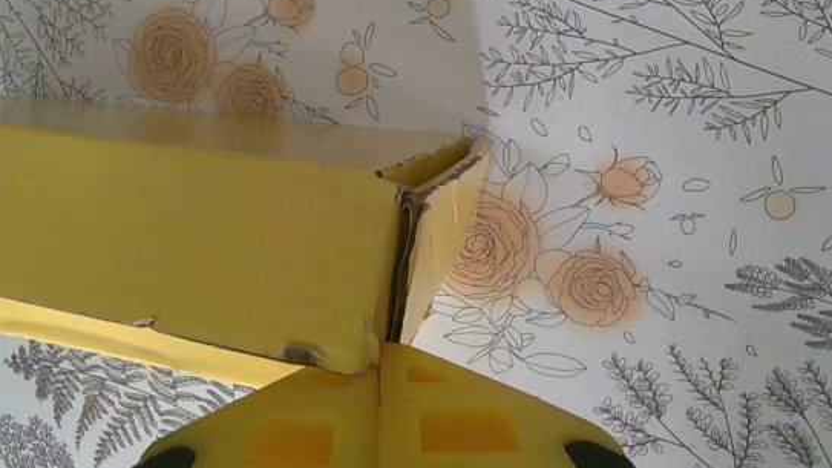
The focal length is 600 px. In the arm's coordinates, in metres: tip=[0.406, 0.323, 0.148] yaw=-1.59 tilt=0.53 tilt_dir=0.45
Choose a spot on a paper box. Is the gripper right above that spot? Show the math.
Paper box: pixel (137, 226)
Spot straight below the gripper: (465, 255)
Gap right in the image ≈ -0.035 m
Gap up in the image ≈ 0.024 m
Image right, in the arm's axes = (cos(yaw), sin(yaw)) = (cos(-1.59), sin(-1.59)) = (-0.019, -1.000)
Image up, in the arm's axes = (-sin(yaw), cos(yaw)) = (1.000, -0.019)
Move = gap right * image right + gap up * image up = -0.035 * (-0.019, -1.000) + 0.024 * (1.000, -0.019) = (0.025, 0.035) m
Target = tip + move = (0.406, 0.323) + (0.025, 0.035) = (0.431, 0.358) m
Length of the move = sqrt(0.025^2 + 0.035^2) = 0.043 m
Lined up (within 0.02 m)? 0.043 >= 0.02, so no
